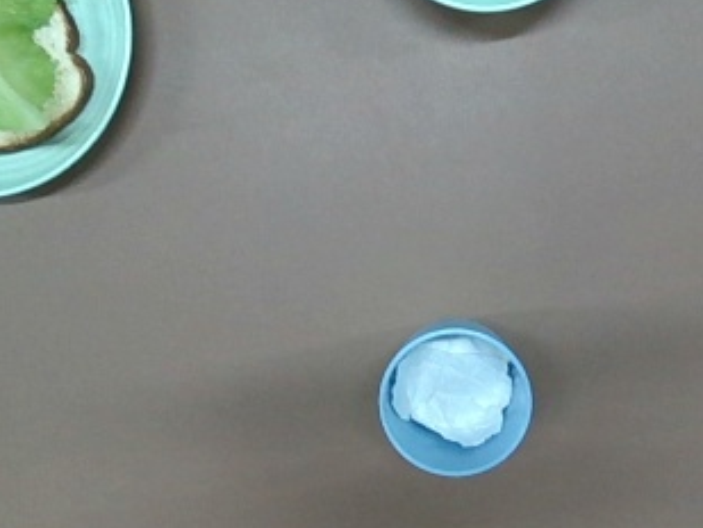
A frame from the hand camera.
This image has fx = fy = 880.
the spot at <674, 506> z distance from camera ... 0.546 m
measured distance the spot at <337, 358> to the spot at <228, 60> ... 0.196 m
the spot at <337, 358> camera distance ... 0.561 m
range to the spot at <449, 162> ... 0.543 m
the spot at <460, 444> range from camera ... 0.512 m
the spot at <228, 60> distance from lens ... 0.552 m
the spot at <460, 444>–the spot at <674, 506> distance ... 0.156 m
depth of the spot at <351, 467> ... 0.567 m
